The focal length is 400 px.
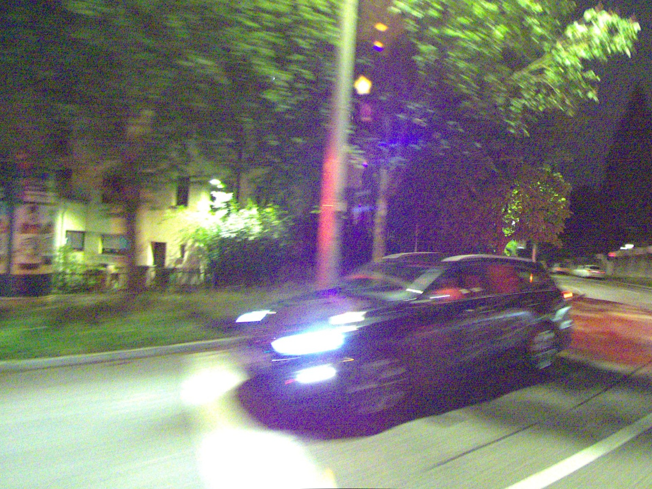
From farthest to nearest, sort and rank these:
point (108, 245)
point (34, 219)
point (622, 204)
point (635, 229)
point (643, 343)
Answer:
point (635, 229), point (622, 204), point (108, 245), point (34, 219), point (643, 343)

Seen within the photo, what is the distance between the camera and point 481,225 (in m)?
18.2

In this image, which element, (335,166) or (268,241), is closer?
(335,166)

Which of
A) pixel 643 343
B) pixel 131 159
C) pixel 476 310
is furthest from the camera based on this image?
pixel 131 159

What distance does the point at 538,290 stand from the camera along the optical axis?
4959 millimetres

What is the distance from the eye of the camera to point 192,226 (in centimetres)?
1644

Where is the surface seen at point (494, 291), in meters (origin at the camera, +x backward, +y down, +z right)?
(-4.56, 0.53, 1.97)

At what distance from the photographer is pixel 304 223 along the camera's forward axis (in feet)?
51.3

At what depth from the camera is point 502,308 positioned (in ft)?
14.8

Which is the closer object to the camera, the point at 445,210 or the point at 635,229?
the point at 445,210

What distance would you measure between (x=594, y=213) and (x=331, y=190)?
67.2 meters

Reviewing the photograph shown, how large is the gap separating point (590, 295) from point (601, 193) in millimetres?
57221

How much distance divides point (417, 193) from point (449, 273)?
354 inches

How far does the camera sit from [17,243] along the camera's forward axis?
11.4 m

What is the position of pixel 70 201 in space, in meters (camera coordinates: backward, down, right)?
(-18.19, -1.77, -10.99)

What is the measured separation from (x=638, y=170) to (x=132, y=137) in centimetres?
4606

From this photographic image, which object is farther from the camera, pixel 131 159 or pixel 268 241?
pixel 268 241

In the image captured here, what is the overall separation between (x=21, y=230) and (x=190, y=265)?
18.9 feet

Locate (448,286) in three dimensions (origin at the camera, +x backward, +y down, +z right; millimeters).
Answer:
(-4588, 468, 1439)

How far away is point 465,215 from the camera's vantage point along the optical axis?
14549 mm

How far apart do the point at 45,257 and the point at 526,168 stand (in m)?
16.4

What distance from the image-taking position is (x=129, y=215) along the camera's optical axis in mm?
8598

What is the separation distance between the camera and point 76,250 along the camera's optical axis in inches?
732
